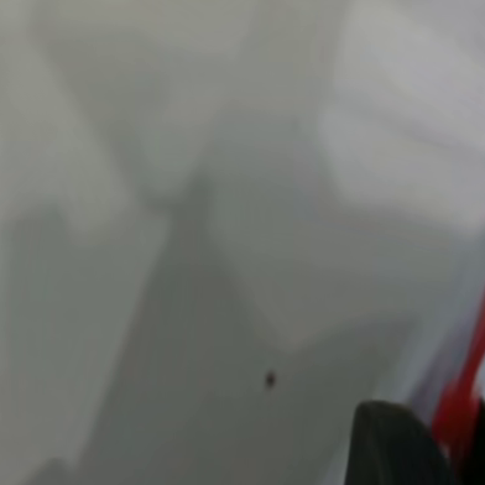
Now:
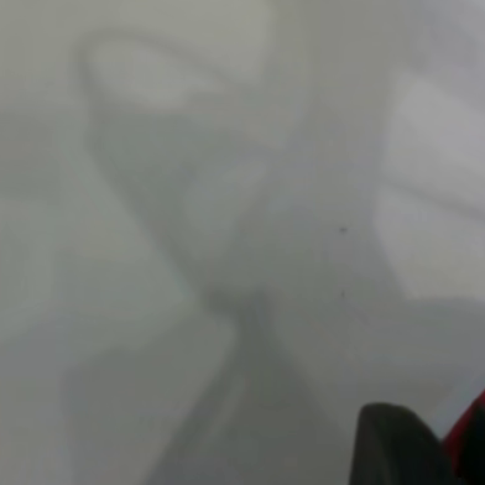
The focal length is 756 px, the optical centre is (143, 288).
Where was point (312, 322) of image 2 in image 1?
[266, 195]
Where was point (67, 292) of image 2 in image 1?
[19, 140]
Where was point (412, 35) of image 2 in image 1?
out of view
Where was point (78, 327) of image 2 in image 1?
[29, 176]
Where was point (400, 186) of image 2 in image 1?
[364, 70]
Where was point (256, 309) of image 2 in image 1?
[212, 178]
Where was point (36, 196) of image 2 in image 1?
out of view
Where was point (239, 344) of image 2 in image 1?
[192, 210]
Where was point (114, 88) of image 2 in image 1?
out of view
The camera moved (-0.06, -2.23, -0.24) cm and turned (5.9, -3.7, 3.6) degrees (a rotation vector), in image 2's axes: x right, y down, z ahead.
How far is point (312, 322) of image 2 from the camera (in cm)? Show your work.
Match in image 1: (266, 195)
Lens distortion: small
Without the rotation = (266, 195) rotated by (-5.9, 3.7, -3.6) degrees = (312, 264)
Shift in y = 264 − 322 = -58 px
Pixels from centre = 264 − 288 = -24 px
Depth = (focal length × move down − pixels from centre × move ahead) / shift = (756 × (-2.23) − (-24) × (-0.24)) / (-58) = (-1685.88 − 5.76) / (-58) = -1691.64 / (-58) = 29.2 cm
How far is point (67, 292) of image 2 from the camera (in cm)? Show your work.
Match in image 1: (19, 140)
Lens distortion: small
Without the rotation = (19, 140) rotated by (-5.9, 3.7, -3.6) degrees = (64, 227)
Shift in y = 227 − 292 = -65 px
Pixels from centre = 227 − 288 = -61 px
Depth = (focal length × move down − pixels from centre × move ahead) / shift = (756 × (-2.23) − (-61) × (-0.24)) / (-65) = (-1685.88 − 14.64) / (-65) = -1700.52 / (-65) = 26.2 cm
